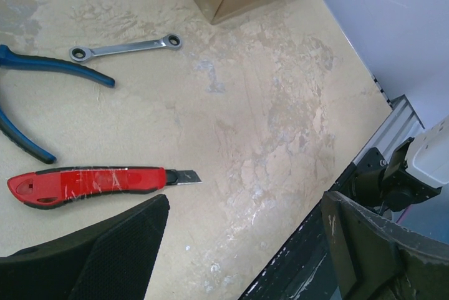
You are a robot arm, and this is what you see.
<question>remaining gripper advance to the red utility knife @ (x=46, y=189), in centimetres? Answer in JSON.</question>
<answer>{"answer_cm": 6.5}</answer>
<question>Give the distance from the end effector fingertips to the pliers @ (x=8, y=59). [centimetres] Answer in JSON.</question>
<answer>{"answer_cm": 30.4}</answer>
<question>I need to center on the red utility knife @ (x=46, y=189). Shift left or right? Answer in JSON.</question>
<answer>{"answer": "left"}</answer>
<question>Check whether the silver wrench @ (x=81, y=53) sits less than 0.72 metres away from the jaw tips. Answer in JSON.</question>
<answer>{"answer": true}</answer>
